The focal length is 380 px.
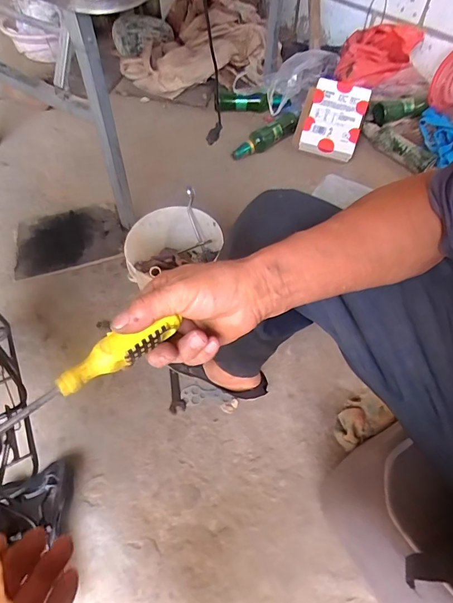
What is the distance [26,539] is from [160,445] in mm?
545

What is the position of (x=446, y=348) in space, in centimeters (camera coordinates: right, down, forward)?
(22.0, 4.7, 38.2)

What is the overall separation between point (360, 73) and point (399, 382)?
1084 millimetres

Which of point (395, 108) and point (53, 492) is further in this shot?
point (395, 108)

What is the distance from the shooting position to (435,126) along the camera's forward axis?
3.673ft

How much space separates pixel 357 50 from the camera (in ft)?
3.661

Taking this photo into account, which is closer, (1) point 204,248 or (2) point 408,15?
(1) point 204,248

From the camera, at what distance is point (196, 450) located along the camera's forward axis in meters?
0.771

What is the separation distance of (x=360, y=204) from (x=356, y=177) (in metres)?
0.880

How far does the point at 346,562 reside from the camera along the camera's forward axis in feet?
2.190

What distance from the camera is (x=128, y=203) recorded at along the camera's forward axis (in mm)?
996

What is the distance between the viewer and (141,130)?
130.3cm

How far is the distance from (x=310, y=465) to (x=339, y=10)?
1283 millimetres

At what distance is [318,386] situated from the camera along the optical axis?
83.8 cm

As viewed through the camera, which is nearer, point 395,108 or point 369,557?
point 369,557

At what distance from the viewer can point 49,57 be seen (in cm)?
146.0

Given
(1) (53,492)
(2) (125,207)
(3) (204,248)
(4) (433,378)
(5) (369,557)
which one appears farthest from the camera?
(2) (125,207)

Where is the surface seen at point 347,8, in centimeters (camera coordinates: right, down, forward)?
(36.2, -87.6, 114.1)

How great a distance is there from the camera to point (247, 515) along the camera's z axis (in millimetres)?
714

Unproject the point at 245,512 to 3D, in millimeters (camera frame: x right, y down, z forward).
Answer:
(36, 396, 717)

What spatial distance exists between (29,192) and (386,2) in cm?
118.2

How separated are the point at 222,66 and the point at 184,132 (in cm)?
23.1

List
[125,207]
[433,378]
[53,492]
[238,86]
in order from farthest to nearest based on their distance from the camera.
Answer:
[238,86], [125,207], [53,492], [433,378]
